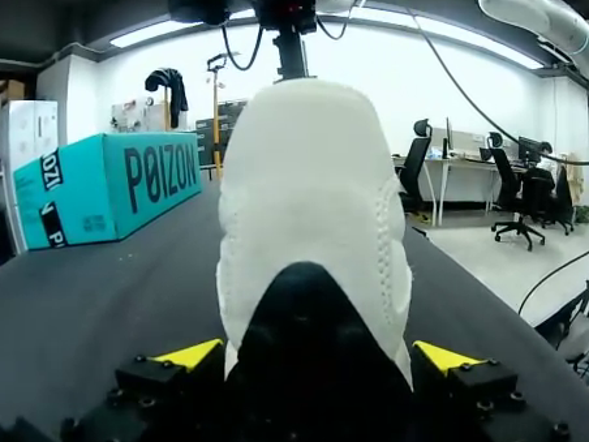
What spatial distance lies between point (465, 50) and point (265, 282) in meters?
4.200

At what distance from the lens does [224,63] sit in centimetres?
219.8

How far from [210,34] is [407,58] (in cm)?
247.4

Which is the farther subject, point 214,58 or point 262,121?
point 214,58

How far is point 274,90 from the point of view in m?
0.071

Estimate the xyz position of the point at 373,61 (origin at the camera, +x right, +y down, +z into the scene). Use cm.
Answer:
(91.0, -197.1, 285.9)

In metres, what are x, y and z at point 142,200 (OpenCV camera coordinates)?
(-0.257, -0.041, 0.415)

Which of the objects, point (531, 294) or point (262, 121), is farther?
point (531, 294)

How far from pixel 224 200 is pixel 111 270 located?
0.246 metres

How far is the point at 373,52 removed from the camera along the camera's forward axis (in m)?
2.821

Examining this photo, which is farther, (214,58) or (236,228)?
(214,58)

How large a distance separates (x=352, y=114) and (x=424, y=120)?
2550 millimetres

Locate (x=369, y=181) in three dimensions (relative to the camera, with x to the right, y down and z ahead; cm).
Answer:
(2.0, -1.1, 7.0)

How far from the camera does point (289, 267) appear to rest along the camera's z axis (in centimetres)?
7.2

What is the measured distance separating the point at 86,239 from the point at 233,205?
1.317 ft

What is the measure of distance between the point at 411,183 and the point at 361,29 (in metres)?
2.165

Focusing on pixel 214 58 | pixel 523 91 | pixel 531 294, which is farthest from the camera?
pixel 523 91

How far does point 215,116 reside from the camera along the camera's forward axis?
2.482m

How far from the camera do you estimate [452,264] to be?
0.747 feet

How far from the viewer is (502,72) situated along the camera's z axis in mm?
2720

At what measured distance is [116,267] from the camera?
9.93 inches

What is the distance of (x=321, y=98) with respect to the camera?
68mm

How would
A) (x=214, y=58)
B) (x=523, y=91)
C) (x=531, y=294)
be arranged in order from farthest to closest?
(x=523, y=91)
(x=214, y=58)
(x=531, y=294)
